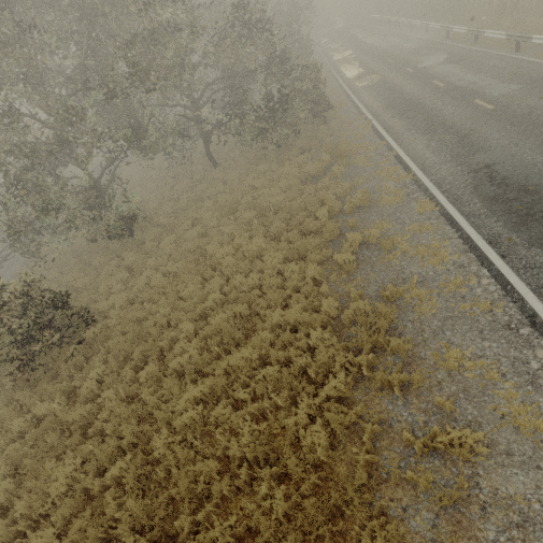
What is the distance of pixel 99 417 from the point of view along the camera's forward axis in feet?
26.5

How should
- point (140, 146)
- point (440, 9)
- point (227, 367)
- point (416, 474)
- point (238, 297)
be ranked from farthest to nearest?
point (440, 9) → point (140, 146) → point (238, 297) → point (227, 367) → point (416, 474)

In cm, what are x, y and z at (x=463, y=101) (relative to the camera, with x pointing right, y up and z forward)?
(812, 709, 1535)

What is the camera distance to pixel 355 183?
44.3ft

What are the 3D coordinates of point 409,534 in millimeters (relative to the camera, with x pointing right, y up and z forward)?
(1880, -3611, 4440)

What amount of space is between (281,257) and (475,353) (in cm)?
606

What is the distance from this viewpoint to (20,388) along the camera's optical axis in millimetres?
9923

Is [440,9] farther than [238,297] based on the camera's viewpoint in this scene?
Yes

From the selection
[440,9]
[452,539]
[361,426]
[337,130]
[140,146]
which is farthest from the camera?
[440,9]

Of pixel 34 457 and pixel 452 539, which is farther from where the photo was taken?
pixel 34 457

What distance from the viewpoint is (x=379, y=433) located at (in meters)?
5.67

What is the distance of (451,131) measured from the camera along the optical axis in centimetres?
1352

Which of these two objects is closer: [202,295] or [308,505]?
[308,505]

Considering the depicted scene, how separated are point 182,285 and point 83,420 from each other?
4932mm

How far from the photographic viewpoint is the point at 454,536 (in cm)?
396

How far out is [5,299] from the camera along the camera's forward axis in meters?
9.29

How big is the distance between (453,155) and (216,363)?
34.1ft

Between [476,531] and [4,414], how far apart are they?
11551 millimetres

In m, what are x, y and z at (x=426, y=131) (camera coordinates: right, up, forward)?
(6.17, 5.51, 14.39)

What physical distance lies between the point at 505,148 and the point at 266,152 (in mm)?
12115

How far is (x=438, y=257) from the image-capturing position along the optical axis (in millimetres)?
8495

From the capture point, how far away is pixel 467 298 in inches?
288
